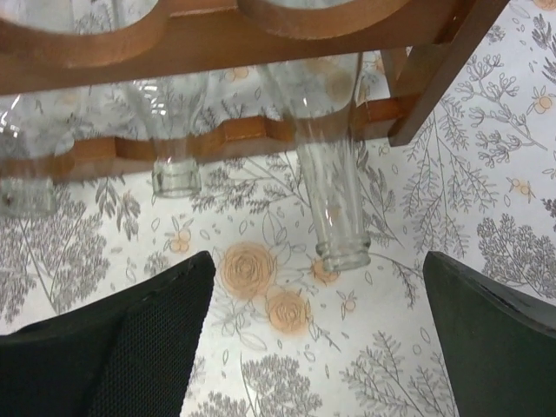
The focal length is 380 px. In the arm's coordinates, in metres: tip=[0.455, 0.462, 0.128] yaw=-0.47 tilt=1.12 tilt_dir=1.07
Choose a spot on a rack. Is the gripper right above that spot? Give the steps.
Rack: pixel (196, 35)
Going straight down, the gripper lands at: (311, 279)
Gap right in the image ≈ -0.048 m
Gap up in the image ≈ 0.082 m
Image right, in the arm's axes = (cos(yaw), sin(yaw)) = (cos(-0.47), sin(-0.47)) = (0.892, -0.453)
Image up, in the arm's axes = (-sin(yaw), cos(yaw)) = (0.453, 0.892)
Move = gap right × image right + gap up × image up = -0.048 × (0.892, -0.453) + 0.082 × (0.453, 0.892) = (-0.006, 0.095) m
Goal = tip + move = (0.455, 0.462) + (-0.006, 0.095) = (0.449, 0.557) m
Distance to move = √((-0.006)² + 0.095²) = 0.095 m
Lined up (within 0.02 m)? 0.095 ≥ 0.02, so no
